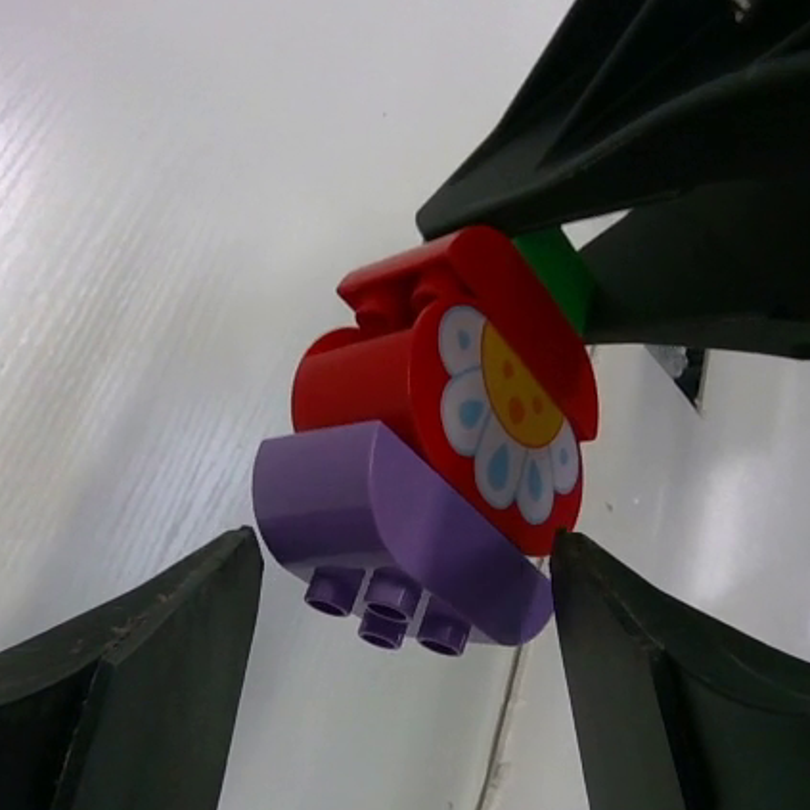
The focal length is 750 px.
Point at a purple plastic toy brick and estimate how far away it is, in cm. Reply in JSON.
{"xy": [359, 517], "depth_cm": 12.0}
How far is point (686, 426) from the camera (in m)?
0.534
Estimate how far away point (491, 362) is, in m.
0.143
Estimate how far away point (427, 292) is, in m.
0.142
